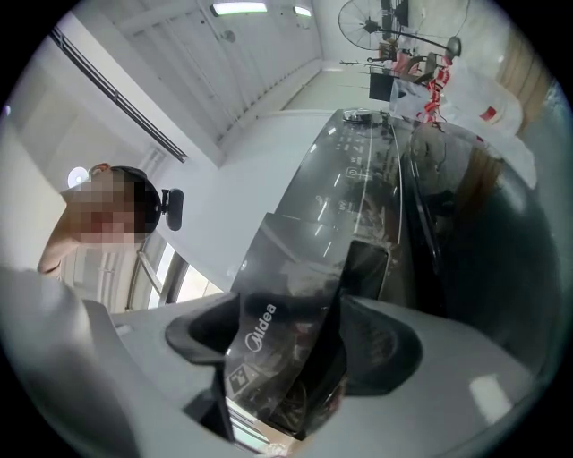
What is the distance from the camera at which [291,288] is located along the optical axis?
9.9 centimetres

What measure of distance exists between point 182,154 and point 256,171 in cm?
171.5

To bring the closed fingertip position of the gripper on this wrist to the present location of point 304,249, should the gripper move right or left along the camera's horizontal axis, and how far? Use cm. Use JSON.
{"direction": "right", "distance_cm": 2.0}

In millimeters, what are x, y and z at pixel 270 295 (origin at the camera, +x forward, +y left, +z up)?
(100, 14, -52)

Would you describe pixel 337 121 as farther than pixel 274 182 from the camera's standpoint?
No

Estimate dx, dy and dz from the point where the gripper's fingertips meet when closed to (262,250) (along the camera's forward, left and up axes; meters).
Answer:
(0.007, 0.015, 0.035)

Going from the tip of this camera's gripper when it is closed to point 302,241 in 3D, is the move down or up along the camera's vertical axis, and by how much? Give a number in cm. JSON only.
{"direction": "up", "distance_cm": 4.4}

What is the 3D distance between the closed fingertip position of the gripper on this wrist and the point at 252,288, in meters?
0.02

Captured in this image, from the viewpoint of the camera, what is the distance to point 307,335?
0.272ft

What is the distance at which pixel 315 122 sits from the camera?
1.37 meters

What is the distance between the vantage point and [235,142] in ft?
5.34

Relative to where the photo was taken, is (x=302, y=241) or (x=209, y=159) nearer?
(x=302, y=241)

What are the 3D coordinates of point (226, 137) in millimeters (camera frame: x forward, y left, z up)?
(1620, 896, 1325)

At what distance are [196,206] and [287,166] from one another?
1144 millimetres

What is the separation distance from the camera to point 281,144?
1365 mm

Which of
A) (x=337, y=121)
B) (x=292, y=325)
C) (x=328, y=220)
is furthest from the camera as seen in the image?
(x=337, y=121)

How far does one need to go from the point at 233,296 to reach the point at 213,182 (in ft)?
5.67

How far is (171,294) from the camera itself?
1.48 meters

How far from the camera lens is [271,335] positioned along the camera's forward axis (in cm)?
9.0

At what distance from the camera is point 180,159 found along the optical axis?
194.0 cm

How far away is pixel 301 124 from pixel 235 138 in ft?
3.05

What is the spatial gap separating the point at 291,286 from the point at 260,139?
185.5 cm

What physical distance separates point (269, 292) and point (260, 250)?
0.117 feet

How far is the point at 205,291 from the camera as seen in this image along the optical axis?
4.718ft

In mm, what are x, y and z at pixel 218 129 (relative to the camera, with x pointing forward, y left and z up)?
(1510, 986, 1404)

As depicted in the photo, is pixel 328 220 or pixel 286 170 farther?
pixel 286 170

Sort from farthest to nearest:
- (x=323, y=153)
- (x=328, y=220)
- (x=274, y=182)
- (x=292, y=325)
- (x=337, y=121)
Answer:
(x=274, y=182) > (x=337, y=121) > (x=323, y=153) > (x=328, y=220) > (x=292, y=325)
